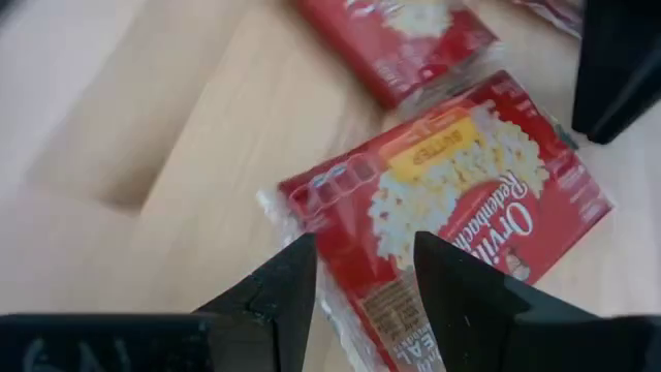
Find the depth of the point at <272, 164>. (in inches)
I'd estimate 6.4 inches.
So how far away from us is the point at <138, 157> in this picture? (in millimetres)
Roughly 147 millimetres from the viewpoint.
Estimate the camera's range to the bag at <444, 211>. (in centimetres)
15.8 centimetres from the camera.
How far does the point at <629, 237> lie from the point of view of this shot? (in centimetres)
Depth: 20.5 centimetres.
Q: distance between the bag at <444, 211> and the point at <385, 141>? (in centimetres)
They're about 4.4 centimetres apart.
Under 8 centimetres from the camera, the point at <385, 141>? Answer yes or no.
No
